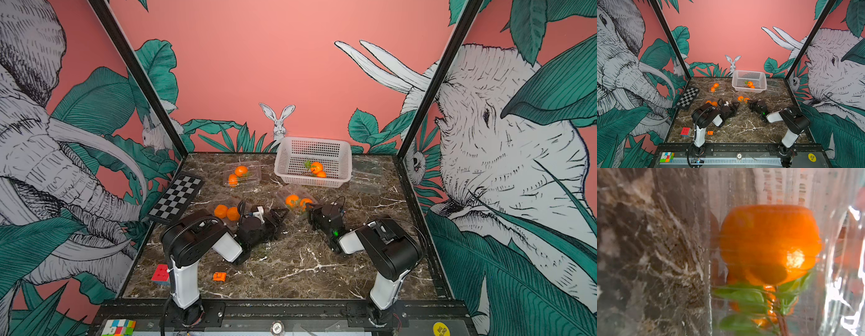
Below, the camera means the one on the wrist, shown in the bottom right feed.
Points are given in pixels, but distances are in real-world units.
[request] Estimate the distance that separates pixel (656, 240) and pixel (693, 296).
[reply] roughly 5.4 centimetres
[request] For this image, determine the depth of pixel (656, 240).
[reply] roughly 10.5 centimetres
[request] How far is pixel (693, 296) from where the picture was taken?
[reply] roughly 14.6 centimetres
[request] Is pixel (600, 262) more in the foreground than pixel (693, 320)?
[reply] yes
[request] Is pixel (655, 318) more distant from the camera than 5 centimetres?
[reply] yes
[request] From where this photo was taken, how far away is pixel (637, 211)?
[reply] roughly 9.1 centimetres
[request] what is distance of pixel (627, 273) to the camera
[reply] roughly 8.9 centimetres
[request] For the log: distance between pixel (637, 211) and pixel (600, 262)?
[reply] roughly 2.5 centimetres
